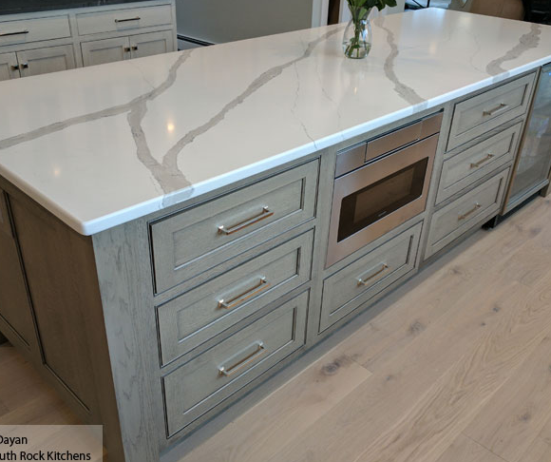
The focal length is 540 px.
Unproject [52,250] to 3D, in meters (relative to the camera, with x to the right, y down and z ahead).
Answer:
(-0.50, 0.04, 1.20)

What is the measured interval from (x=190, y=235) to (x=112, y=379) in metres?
0.36

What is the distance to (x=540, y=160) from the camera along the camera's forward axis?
117 inches

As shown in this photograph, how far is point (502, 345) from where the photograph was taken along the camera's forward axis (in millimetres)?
2056

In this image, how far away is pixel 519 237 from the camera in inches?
110

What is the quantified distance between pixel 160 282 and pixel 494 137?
5.60 feet

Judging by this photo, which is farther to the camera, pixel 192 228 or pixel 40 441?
pixel 40 441

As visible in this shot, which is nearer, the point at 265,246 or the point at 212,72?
the point at 265,246

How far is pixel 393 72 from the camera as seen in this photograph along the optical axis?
1.95m

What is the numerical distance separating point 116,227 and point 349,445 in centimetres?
101

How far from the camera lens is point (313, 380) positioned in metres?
1.85

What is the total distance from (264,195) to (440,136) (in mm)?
893

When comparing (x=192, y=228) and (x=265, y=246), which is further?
(x=265, y=246)

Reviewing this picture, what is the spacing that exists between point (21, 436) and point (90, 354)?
56cm

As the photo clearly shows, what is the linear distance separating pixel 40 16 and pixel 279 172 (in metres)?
2.31

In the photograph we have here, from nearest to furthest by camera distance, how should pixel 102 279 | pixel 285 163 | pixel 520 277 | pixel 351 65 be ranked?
pixel 102 279 < pixel 285 163 < pixel 351 65 < pixel 520 277

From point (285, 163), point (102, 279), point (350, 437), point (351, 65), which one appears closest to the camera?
point (102, 279)

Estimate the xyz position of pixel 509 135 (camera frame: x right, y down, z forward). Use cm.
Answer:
(104, -42, 245)

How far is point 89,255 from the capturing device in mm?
1046

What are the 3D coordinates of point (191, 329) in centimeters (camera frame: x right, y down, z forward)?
(-21, 24, 135)

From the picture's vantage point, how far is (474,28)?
276cm

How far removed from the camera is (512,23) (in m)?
2.94

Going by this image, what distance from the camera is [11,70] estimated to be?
2953 millimetres
